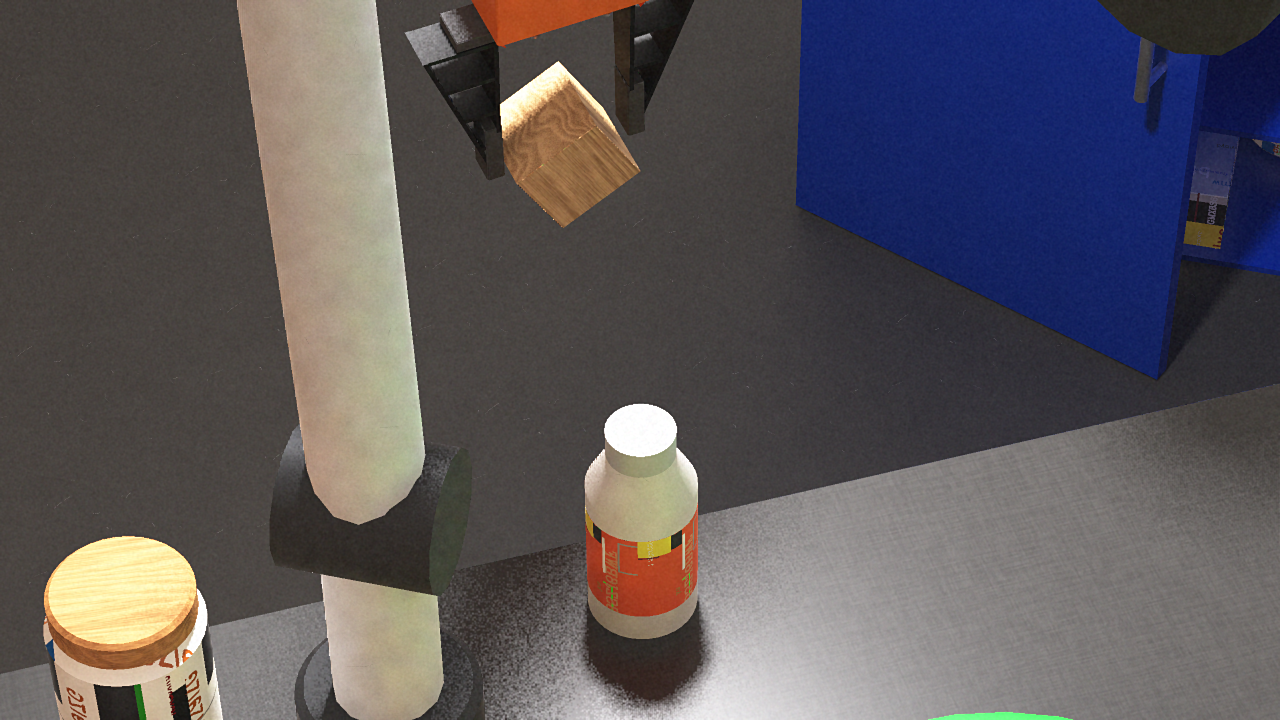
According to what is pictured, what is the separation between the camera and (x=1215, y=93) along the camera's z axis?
282.1 cm

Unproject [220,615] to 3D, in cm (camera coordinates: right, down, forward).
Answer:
(-31.3, 19.1, 263.9)

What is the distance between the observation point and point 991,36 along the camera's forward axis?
2681 mm

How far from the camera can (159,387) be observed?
2.81 metres

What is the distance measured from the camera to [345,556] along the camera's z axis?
137.1 centimetres

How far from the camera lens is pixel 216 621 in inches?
103.75

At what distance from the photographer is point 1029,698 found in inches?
59.25

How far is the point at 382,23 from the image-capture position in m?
3.12

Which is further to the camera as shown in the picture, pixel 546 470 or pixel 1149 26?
pixel 546 470

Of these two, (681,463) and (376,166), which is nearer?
(376,166)

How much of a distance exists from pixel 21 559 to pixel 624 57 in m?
1.22

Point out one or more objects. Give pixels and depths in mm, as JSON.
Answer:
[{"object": "block", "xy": [562, 146], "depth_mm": 1593}]

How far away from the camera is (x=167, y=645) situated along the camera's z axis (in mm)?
1362

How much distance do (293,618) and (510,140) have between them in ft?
0.79

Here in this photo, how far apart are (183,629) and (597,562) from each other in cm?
21.3

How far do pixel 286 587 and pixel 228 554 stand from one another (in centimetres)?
5.7

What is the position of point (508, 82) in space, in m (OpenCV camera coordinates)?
(-0.114, -0.240, 3.062)
